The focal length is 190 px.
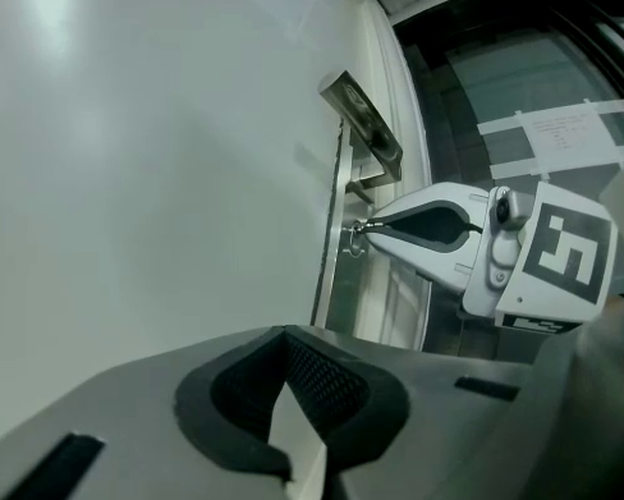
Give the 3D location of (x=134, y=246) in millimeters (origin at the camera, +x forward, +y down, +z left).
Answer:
(78, 0, 94)

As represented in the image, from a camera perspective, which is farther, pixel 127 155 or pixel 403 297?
pixel 403 297

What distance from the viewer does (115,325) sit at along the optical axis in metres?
0.070

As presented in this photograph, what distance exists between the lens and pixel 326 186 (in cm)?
19.6

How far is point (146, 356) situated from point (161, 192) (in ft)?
0.322

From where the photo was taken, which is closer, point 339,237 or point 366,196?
point 339,237

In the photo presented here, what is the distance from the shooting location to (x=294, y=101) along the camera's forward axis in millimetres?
162

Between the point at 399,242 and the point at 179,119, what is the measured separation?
0.645 ft

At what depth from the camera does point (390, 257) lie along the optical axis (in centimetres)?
18.2

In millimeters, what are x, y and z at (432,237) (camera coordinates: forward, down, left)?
(186, -11, -125)

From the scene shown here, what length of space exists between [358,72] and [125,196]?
16.20 inches

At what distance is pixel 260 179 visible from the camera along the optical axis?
0.448 ft

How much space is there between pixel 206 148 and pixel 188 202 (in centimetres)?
3.9

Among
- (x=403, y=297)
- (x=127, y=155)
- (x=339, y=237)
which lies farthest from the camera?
(x=403, y=297)

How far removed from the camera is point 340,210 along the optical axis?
0.652 ft

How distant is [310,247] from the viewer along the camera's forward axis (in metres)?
0.178

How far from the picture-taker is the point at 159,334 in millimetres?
88

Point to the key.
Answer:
(362, 225)
